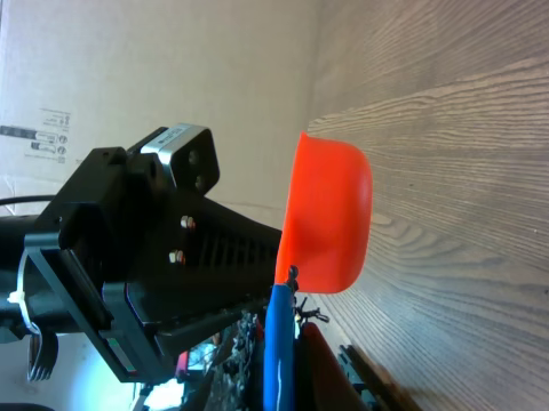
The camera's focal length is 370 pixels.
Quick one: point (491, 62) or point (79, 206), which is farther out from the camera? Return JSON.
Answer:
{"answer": "point (491, 62)"}
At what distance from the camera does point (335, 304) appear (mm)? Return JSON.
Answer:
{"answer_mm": 621}
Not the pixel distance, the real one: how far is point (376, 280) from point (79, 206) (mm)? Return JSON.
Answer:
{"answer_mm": 431}
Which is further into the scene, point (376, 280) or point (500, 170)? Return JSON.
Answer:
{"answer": "point (376, 280)"}
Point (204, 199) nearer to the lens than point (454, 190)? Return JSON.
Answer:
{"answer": true}
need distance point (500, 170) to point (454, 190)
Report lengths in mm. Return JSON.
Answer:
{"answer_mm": 58}
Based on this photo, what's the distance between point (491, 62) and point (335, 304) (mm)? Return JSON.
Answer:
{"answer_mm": 426}
